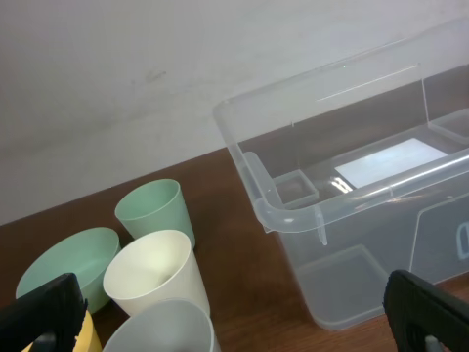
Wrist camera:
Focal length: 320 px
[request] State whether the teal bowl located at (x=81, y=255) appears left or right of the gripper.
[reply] left
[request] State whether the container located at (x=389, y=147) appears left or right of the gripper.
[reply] right
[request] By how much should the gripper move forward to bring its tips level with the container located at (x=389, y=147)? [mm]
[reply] 354
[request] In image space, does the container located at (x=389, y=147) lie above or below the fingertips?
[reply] above
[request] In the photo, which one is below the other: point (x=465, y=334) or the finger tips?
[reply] point (x=465, y=334)
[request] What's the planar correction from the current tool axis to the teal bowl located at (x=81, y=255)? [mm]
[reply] left: 205; down: 203
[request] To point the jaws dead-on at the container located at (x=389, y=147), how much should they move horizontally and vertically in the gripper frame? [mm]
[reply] right: 217; down: 88
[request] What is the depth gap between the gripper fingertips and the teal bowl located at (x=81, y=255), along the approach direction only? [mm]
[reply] 255
